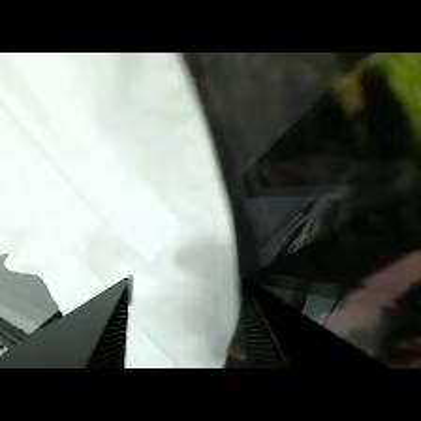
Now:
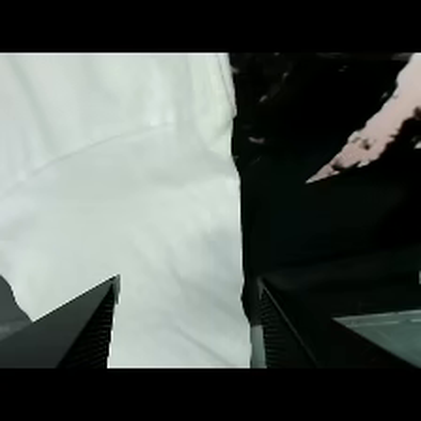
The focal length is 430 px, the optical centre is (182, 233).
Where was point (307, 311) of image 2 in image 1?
on the gripper
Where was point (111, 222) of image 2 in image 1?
[183, 339]
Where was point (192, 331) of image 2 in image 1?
out of view
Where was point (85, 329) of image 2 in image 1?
on the gripper
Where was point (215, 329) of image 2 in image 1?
out of view
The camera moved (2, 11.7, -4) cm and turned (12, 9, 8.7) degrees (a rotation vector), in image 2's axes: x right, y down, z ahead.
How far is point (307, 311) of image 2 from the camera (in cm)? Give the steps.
Same point in image 1: it moves with the camera, so can't triangulate
Depth ≈ 13.5 cm
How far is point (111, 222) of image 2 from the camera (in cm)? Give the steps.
Same point in image 1: (183, 339)
Lens distortion: small
With the camera's turn undone = (183, 339) rotated by (-12, -9, -8.7) degrees = (137, 447)
Parallax in y = 447 − 222 = 225 px
Pixels from centre = 447 − 233 = 214 px
Depth = (focal length × move down − pixels from centre × move ahead) ÷ parallax = (430 × 11.7 − 214 × (-4)) ÷ 225 = (5031 − (-856)) ÷ 225 = 5887 ÷ 225 = 26.2 cm
